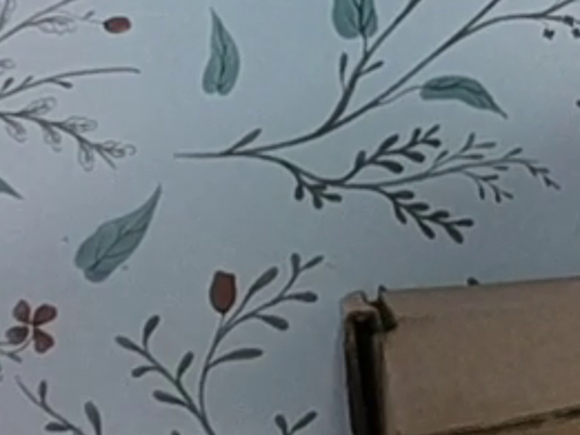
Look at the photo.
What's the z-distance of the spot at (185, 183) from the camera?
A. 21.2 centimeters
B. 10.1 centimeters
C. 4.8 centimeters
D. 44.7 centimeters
A
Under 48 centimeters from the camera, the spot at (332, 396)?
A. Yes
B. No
A
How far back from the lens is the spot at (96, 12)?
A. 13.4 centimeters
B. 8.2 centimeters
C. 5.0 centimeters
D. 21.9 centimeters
D
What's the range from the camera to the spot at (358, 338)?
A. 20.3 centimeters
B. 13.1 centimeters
A
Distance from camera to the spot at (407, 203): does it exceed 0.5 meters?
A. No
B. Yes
A
